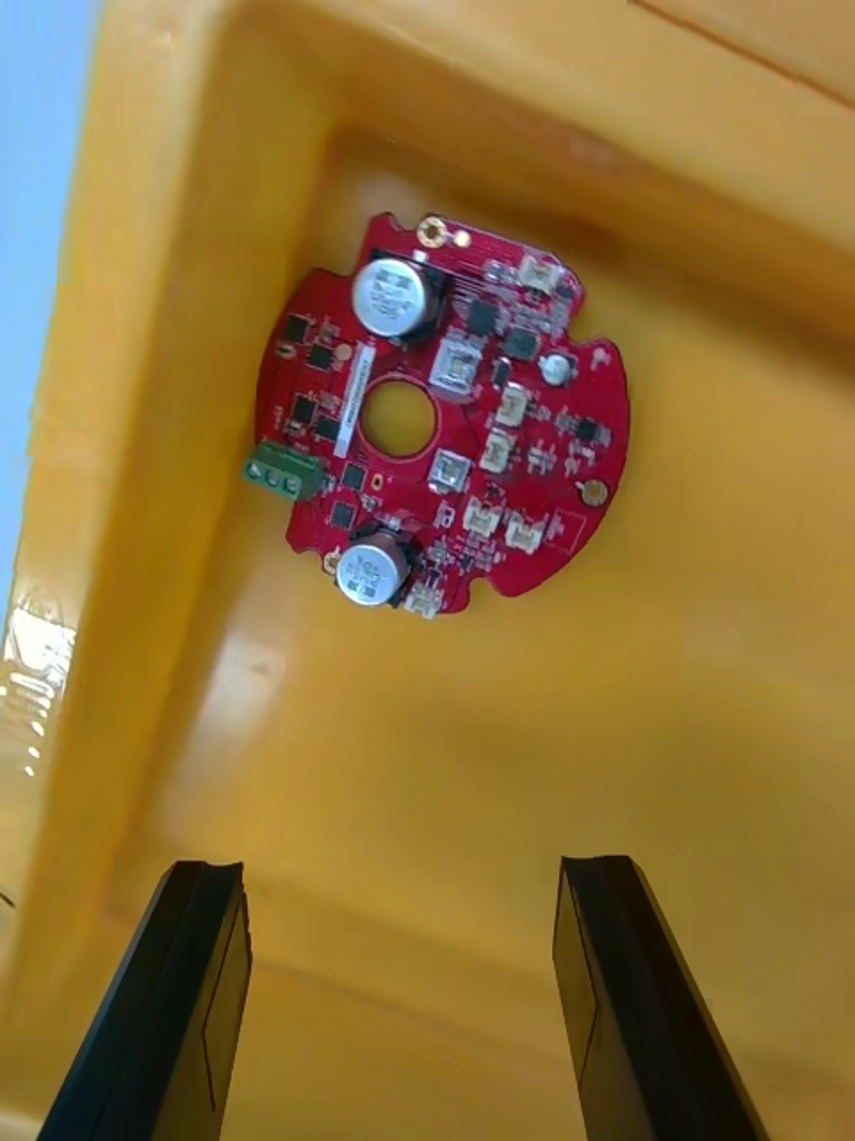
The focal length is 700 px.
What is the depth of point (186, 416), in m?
0.157
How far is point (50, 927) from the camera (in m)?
0.230
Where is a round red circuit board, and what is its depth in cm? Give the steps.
Location: (447, 418)
Edges: (384, 599), (499, 237)
Apparent span = √((499 - 384)² + (599 - 237)²) = 380 px
Real span ≈ 8.5 cm
Depth = focal length × real span / apparent span = 700 × 8.5 / 380 = 15.7 cm
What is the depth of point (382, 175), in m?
0.157
